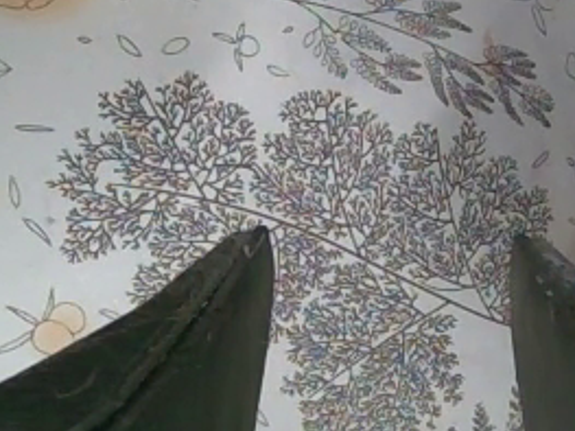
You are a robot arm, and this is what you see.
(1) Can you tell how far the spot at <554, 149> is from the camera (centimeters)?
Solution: 29.6 cm
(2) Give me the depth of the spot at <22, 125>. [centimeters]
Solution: 24.7 cm
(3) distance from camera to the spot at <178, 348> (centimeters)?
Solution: 9.8 cm
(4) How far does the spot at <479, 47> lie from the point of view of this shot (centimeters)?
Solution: 28.1 cm
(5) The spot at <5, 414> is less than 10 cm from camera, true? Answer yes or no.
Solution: yes
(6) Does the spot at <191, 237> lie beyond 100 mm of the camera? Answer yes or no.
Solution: yes
